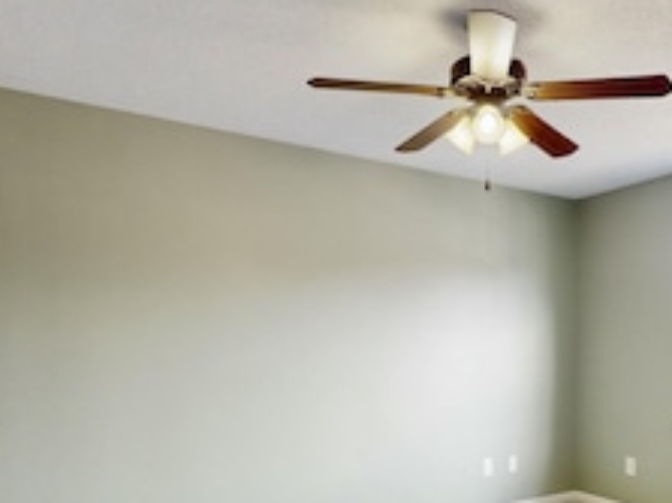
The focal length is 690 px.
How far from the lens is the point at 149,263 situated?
13.0 feet

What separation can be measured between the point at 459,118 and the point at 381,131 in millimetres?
1377

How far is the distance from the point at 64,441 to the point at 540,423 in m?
3.22

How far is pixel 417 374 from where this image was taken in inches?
182

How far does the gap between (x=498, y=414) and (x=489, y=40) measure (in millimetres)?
3113

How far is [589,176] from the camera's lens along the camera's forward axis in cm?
469

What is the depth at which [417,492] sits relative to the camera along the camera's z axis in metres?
4.48

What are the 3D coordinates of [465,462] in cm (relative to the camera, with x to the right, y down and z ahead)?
(95, 150, 468)

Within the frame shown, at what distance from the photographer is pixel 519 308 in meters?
5.07

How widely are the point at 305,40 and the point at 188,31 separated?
45cm

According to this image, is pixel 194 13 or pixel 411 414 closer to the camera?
pixel 194 13

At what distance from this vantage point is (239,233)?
420cm

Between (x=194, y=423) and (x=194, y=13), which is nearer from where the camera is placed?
(x=194, y=13)

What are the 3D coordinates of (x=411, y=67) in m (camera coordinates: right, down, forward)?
(0.37, -0.78, 3.16)

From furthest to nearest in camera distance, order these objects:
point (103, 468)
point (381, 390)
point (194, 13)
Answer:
point (381, 390), point (103, 468), point (194, 13)

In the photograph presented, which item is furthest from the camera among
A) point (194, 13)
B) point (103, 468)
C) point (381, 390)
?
point (381, 390)

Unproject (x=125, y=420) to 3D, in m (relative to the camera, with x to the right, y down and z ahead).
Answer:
(-1.05, 0.91, 3.80)

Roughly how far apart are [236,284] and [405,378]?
1.27 meters

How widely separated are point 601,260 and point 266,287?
2.57 metres

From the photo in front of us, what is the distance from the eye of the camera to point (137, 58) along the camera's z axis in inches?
130

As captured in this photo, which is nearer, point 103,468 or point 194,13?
point 194,13

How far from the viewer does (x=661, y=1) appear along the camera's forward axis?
2.42 meters

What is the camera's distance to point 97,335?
3.81 metres
